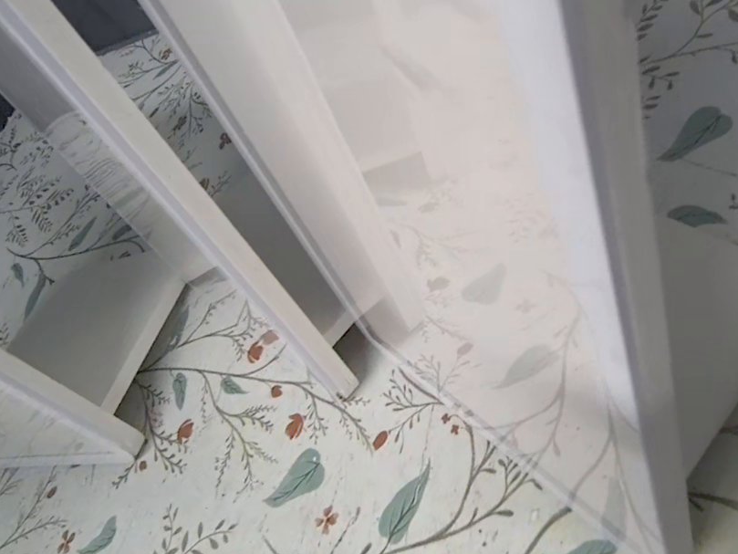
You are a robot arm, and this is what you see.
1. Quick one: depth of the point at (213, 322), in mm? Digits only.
382
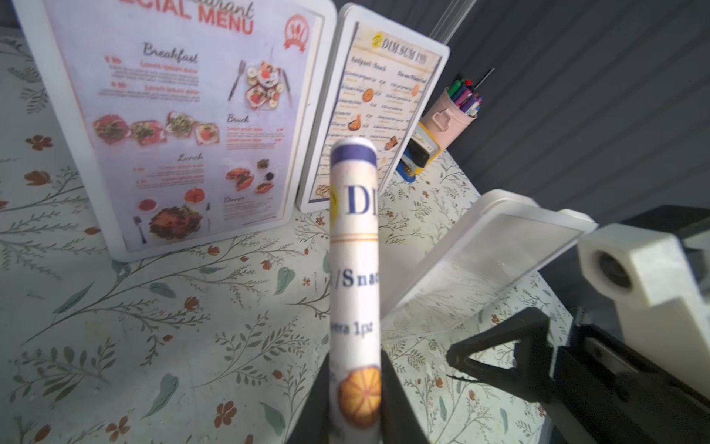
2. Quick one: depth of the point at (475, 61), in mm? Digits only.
644
